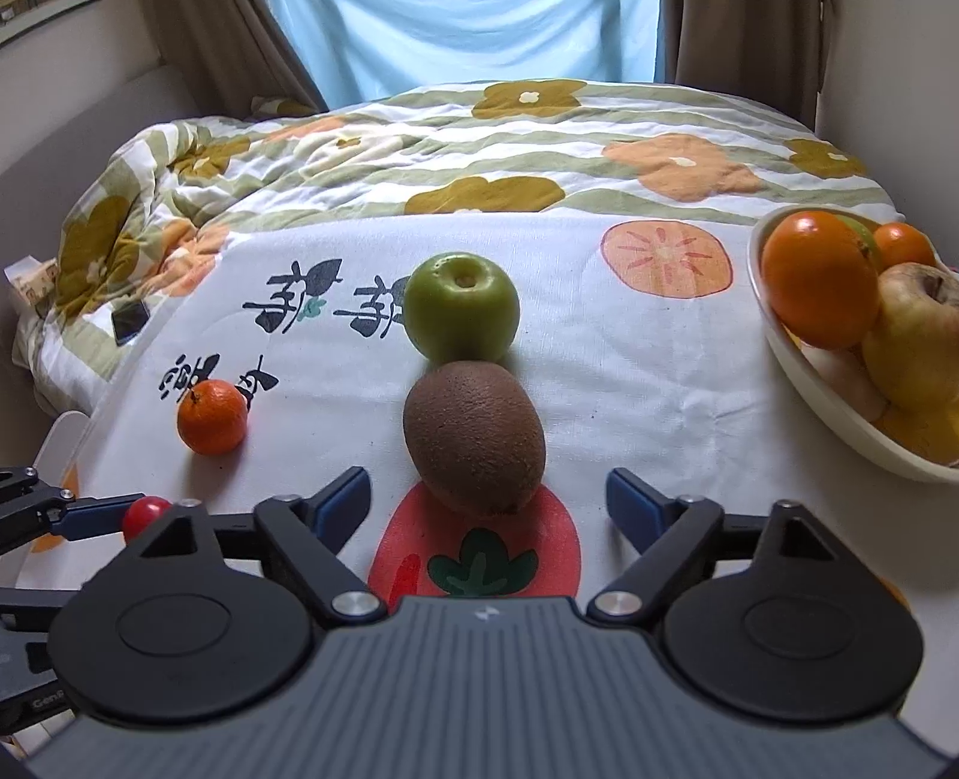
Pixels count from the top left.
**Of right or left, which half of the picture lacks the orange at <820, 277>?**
left

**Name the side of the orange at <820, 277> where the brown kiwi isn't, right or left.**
right

